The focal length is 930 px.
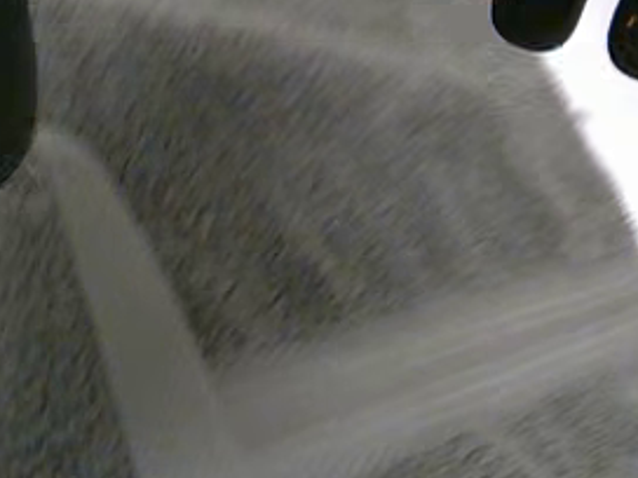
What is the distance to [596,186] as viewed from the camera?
392 millimetres

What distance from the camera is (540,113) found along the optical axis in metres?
0.389

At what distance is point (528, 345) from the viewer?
308 mm

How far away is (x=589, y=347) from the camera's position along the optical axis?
0.335m

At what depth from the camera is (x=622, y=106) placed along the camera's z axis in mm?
450

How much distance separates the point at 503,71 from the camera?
383 mm
